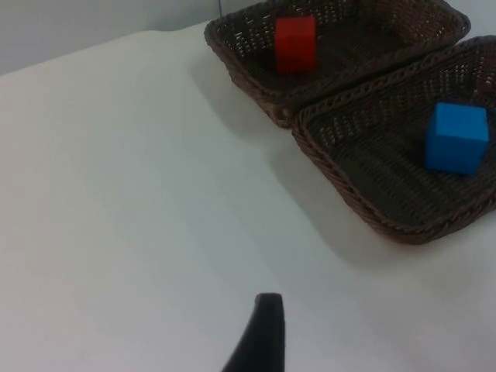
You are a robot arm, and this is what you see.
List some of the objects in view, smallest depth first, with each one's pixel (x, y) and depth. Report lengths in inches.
- blue cube: [457, 141], 18.2 in
- brown wicker basket: [366, 139], 20.9 in
- red cube: [295, 38], 22.5 in
- brown wicker basket: [358, 39], 25.6 in

